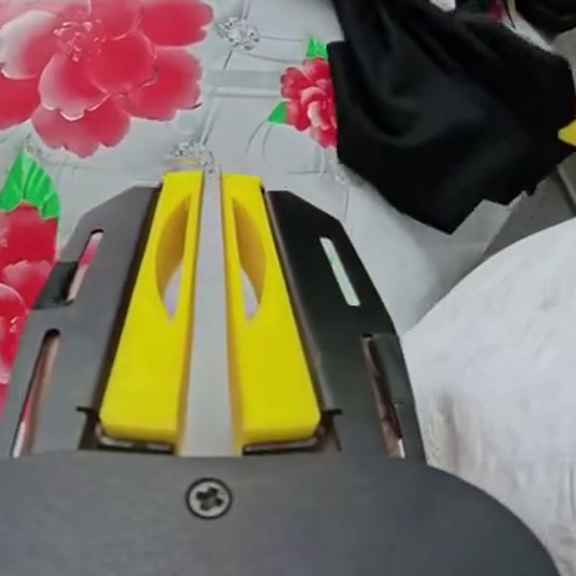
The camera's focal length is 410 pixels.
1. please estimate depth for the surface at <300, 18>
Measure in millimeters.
365 mm
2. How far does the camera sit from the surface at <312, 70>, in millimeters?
364 mm
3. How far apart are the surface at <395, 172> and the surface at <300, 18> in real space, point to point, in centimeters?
18.7 cm
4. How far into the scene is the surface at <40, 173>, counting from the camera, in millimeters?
263 mm
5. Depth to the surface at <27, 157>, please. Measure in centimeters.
25.9 cm
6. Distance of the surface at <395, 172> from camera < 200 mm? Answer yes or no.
No
